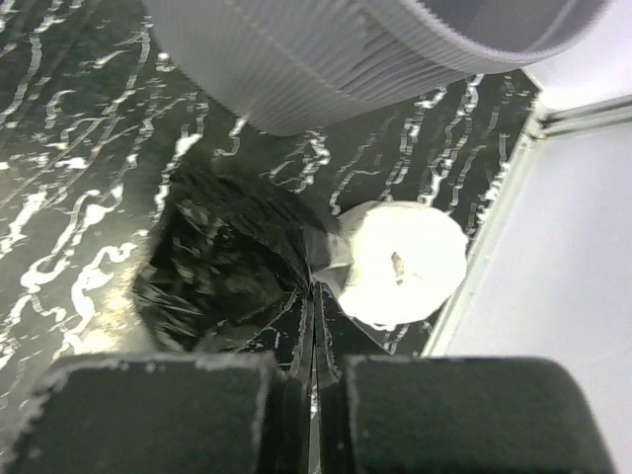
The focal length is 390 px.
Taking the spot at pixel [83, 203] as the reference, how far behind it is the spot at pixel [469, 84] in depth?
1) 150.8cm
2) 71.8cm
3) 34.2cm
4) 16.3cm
4
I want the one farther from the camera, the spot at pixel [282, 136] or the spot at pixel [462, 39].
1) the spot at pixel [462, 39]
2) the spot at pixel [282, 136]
2
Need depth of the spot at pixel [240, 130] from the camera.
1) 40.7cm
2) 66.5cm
1
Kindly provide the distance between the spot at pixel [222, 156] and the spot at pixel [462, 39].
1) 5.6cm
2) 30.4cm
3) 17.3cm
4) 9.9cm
2
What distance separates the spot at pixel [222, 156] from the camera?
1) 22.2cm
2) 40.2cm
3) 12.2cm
2
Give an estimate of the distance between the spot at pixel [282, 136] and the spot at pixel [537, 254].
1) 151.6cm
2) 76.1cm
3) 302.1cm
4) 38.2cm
4
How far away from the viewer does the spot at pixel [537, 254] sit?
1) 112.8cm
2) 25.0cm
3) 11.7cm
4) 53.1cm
4
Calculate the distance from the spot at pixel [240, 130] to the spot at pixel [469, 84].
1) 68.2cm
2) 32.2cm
2
